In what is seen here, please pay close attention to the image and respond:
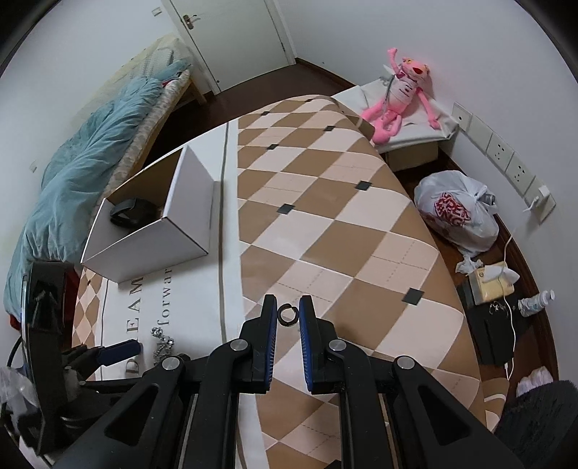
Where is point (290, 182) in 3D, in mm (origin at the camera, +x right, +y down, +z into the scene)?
(3, -72, 245)

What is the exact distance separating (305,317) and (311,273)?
0.088m

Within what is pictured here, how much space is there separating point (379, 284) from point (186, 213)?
7.33 inches

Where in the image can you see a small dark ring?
(287, 315)

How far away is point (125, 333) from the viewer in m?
0.212

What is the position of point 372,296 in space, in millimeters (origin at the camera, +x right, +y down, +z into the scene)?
(66, 40, 161)

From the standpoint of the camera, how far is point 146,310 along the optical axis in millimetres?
219

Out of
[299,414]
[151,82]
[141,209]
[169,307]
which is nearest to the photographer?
[299,414]

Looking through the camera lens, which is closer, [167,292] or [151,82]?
[167,292]

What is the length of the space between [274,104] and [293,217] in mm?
286

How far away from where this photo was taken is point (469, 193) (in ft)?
1.465

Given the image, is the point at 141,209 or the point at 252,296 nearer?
the point at 252,296

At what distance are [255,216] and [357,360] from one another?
19.1 cm

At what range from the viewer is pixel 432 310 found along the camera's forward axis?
0.139 meters

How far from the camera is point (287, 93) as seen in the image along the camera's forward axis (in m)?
1.381

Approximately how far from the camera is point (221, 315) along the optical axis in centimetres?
19.1

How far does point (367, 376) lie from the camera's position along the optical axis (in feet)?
0.198

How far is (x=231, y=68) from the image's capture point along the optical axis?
5.590ft
